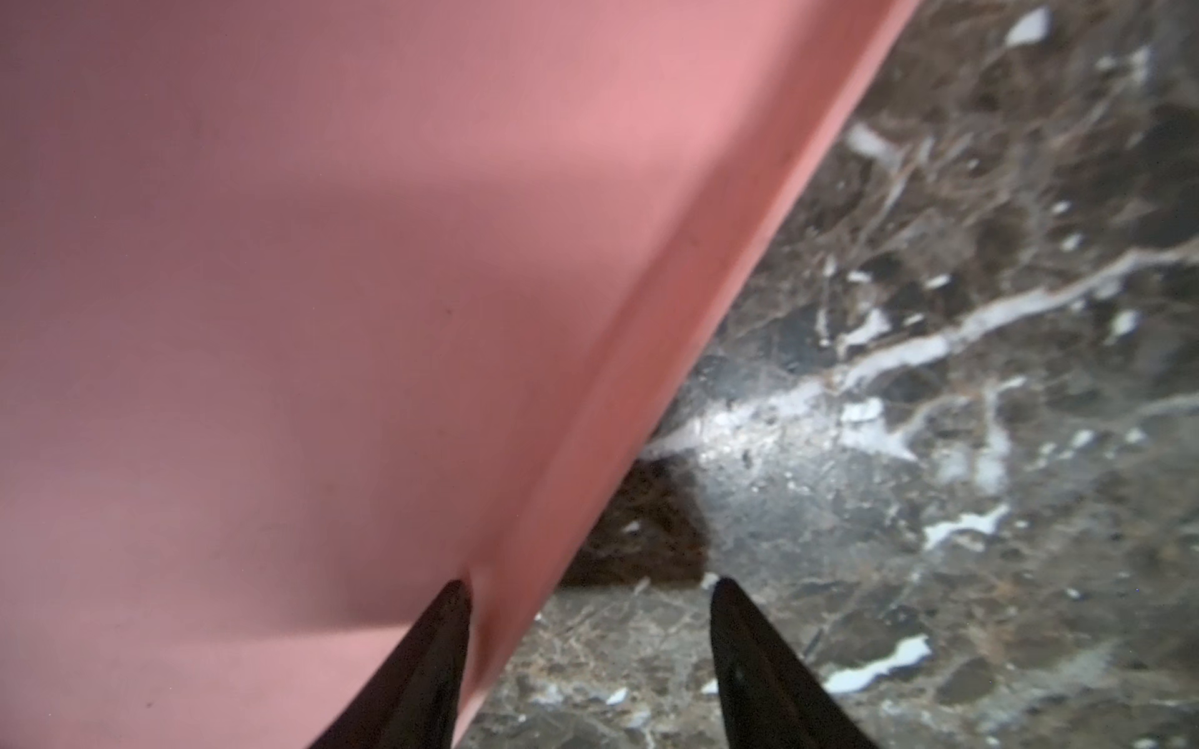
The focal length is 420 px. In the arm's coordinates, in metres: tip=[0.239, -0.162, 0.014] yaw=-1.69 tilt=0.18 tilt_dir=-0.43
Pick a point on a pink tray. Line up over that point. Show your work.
Pink tray: at (384, 240)
Going straight down, the gripper lands at: (581, 582)
Gap right in the image ~ -0.035 m
Gap up in the image ~ 0.073 m
Image right, in the arm's axes = (cos(yaw), sin(yaw)) = (cos(-1.69), sin(-1.69)) = (-0.119, -0.993)
Image up, in the arm's axes = (-sin(yaw), cos(yaw)) = (0.993, -0.119)
Move = gap right * image right + gap up * image up = -0.035 * (-0.119, -0.993) + 0.073 * (0.993, -0.119) = (0.077, 0.026) m
Target = tip + move = (0.239, -0.162) + (0.077, 0.026) = (0.316, -0.136) m
Distance to move = sqrt(0.077**2 + 0.026**2) = 0.081 m
Lined up to begin with (within 0.02 m)? 0.081 >= 0.02, so no
